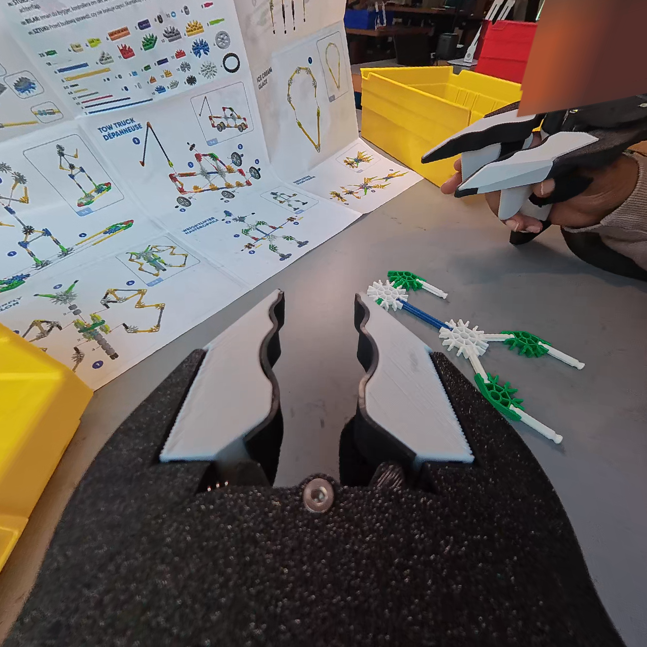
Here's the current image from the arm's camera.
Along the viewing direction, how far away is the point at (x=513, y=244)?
About 0.329 m.
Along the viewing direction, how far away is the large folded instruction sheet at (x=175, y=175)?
About 0.340 m.
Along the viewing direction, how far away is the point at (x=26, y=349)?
About 0.128 m.
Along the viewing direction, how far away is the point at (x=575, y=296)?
About 0.272 m.
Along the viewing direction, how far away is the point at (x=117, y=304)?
About 0.239 m.
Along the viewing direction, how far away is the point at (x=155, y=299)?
About 0.245 m.
